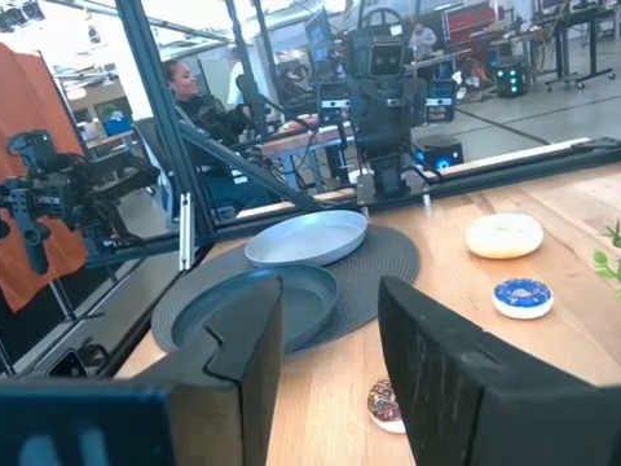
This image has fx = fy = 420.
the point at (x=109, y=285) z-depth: 2.9 metres
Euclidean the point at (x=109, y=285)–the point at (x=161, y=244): 2.4 metres
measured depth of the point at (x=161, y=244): 0.8 metres
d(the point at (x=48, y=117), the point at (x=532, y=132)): 3.4 metres
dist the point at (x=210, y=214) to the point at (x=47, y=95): 2.5 metres
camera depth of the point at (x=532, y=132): 3.3 metres
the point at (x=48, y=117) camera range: 2.6 metres
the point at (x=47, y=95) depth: 2.6 metres
